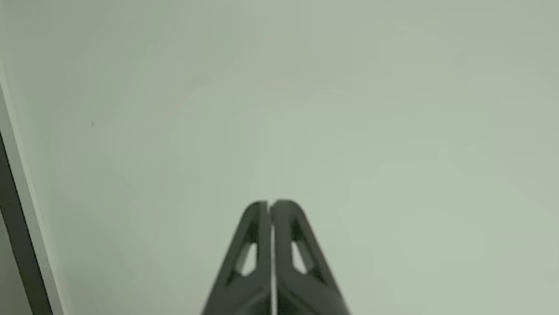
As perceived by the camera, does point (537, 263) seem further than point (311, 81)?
Yes

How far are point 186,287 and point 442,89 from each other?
584 millimetres

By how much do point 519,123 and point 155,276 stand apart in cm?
69.6

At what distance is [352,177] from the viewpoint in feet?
2.547

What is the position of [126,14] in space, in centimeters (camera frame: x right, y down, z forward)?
(-22.3, -20.9, 66.2)

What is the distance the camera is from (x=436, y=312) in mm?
898

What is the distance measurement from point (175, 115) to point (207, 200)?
16.4 cm

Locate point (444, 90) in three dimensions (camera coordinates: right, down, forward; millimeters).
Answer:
(256, -103, 716)

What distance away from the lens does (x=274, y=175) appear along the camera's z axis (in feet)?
2.535

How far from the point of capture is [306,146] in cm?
75.2

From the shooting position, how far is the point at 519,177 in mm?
778

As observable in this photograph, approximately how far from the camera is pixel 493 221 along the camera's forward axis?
31.97 inches

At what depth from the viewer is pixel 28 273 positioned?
856 millimetres

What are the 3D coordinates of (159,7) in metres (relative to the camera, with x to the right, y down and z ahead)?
(-0.173, -0.216, 0.658)

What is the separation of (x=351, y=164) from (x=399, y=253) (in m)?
0.210

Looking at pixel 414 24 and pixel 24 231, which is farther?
pixel 24 231

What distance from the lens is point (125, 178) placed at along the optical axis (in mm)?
773

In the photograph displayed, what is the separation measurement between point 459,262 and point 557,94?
1.105 ft

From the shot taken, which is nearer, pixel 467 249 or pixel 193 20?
pixel 193 20

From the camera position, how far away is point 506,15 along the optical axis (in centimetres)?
66.8

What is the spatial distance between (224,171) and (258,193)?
0.231 feet
